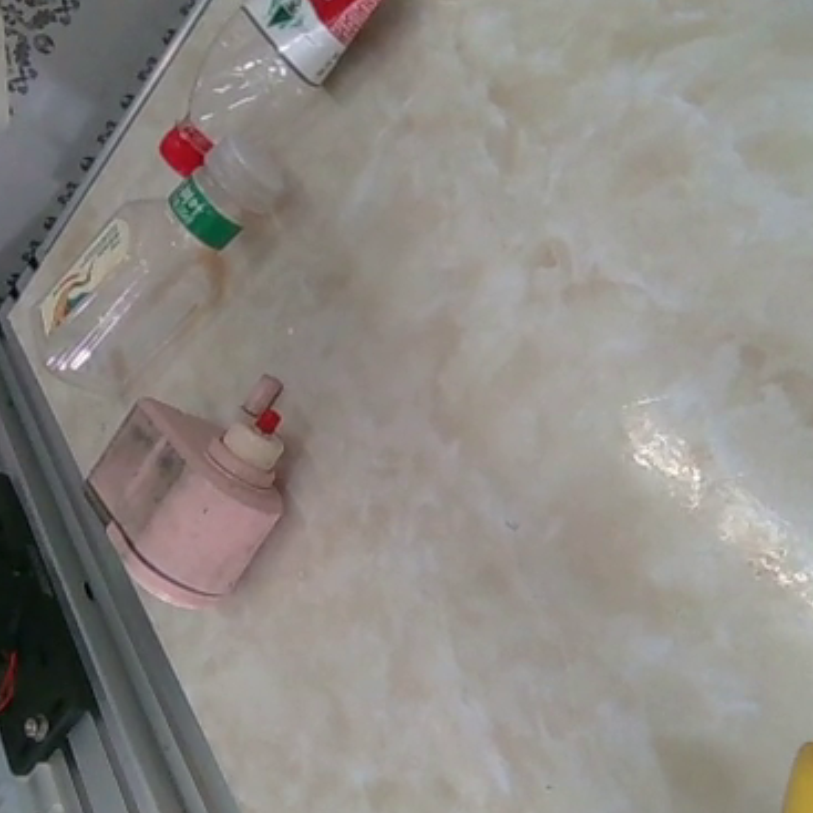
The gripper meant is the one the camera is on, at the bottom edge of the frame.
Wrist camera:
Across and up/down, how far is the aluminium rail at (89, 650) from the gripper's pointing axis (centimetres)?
Go 14.5 centimetres to the left and 23.0 centimetres down.
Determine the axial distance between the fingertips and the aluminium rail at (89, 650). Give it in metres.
0.317 metres from the fingertips.
